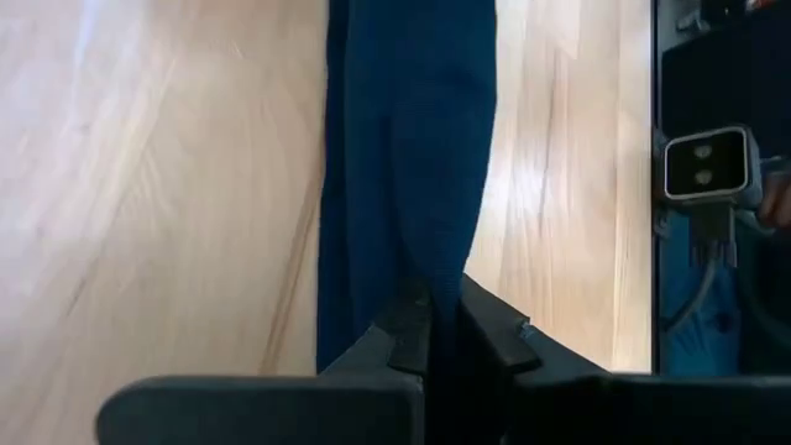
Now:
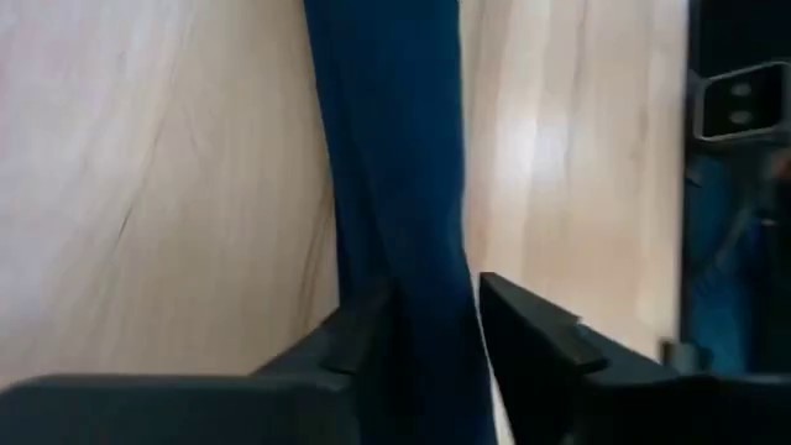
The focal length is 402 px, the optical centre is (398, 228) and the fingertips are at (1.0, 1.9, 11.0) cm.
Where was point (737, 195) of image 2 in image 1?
[705, 252]
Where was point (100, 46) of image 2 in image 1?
[66, 115]
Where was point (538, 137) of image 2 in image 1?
[511, 194]
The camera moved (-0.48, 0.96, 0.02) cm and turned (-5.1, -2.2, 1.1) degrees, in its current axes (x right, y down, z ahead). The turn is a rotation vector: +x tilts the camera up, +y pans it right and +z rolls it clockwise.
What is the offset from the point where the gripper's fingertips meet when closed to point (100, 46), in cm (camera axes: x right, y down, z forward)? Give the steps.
Same point in image 1: (66, 115)
Lens distortion: small
Without the rotation = (66, 115) rotated by (5.1, 2.2, -1.1) degrees = (80, 86)
Disparity in y = 86 - 46 = 40 px
Pixels from centre = 86 - 228 = -142 px
Depth = (focal length * move down - pixels from centre * move ahead) / disparity = (402 * 0.96 - (-142) * 0.02) / 40 = (385.92 - (-2.84)) / 40 = 388.76 / 40 = 9.7 cm
Right of the camera = (x - centre x) * depth / focal length = (100 - 398) * 9.7 / 402 = -7.2 cm
Down from the camera = (y - centre y) * depth / focal length = (46 - 228) * 9.7 / 402 = -4.4 cm
From the fingertips = (right, down, depth) - fingertips = (-7.2, -4.4, 9.7) - (1.0, 1.9, 11.0) = (-8.2, -6.3, -1.3) cm
Between the fingers? no
